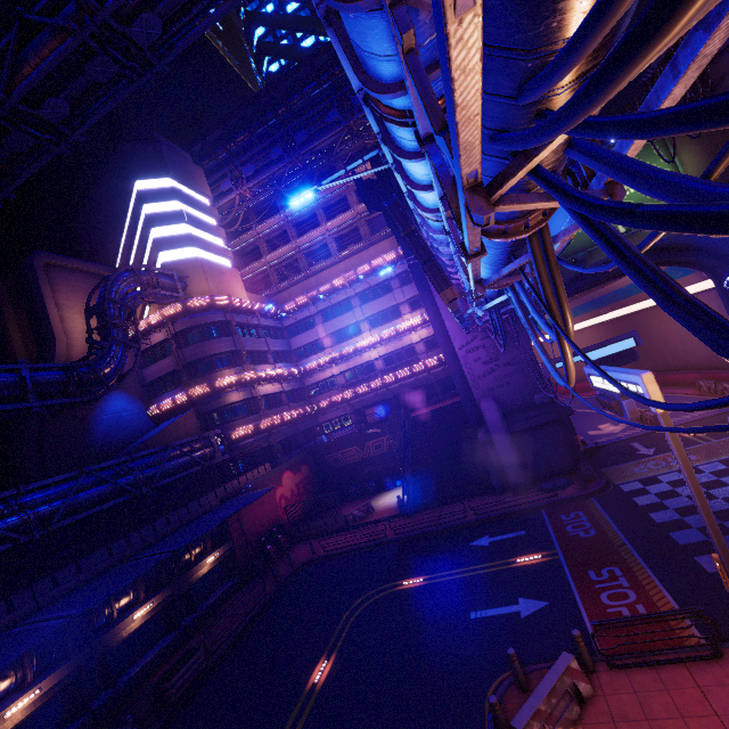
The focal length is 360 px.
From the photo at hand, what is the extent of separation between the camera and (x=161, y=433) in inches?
1108

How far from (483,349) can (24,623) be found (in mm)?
26167

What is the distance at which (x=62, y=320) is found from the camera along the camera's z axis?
29609 millimetres

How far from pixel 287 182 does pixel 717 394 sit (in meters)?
52.6

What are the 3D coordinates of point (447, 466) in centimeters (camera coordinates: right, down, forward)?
(649, 801, 2864)

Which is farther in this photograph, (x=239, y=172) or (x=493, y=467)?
(x=239, y=172)

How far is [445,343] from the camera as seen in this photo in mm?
28625

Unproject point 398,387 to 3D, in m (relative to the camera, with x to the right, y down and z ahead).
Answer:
(3.73, 2.59, 40.50)

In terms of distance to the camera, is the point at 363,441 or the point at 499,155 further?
the point at 363,441

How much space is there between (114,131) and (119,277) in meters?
51.0

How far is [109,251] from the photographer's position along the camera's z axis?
3597cm

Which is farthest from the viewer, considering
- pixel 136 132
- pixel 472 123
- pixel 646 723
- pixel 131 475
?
pixel 136 132

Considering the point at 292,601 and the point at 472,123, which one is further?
the point at 292,601

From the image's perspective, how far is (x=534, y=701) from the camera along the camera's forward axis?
8.77 meters

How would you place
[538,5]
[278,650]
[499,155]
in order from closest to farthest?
[538,5], [499,155], [278,650]

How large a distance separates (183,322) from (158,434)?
33.7 feet

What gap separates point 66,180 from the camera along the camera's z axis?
155ft

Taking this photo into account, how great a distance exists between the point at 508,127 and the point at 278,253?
5216 centimetres

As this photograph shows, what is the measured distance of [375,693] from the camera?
39.8 feet

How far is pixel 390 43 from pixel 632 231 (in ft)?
76.1

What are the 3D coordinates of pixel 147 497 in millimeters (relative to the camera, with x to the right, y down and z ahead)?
(-12464, 7623, 20938)

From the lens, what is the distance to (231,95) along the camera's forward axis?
71500 millimetres

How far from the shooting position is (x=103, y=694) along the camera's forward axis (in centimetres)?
1625
